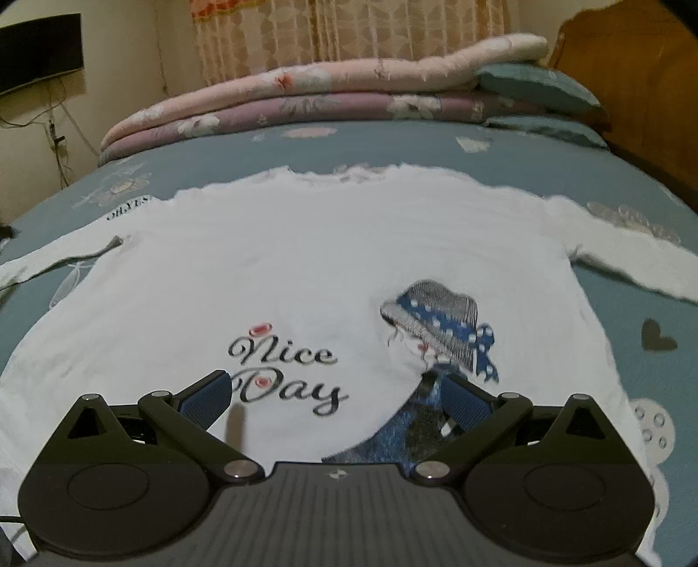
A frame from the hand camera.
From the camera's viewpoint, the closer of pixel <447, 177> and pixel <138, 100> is pixel <447, 177>.
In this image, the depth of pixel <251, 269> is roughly 25 centimetres.
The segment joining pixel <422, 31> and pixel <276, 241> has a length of 235 centimetres.
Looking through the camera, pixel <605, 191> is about 37 centimetres away.
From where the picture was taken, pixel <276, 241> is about 28 centimetres away.
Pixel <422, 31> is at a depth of 163 centimetres.
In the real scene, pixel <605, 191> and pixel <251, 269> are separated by 54 centimetres, point to point.
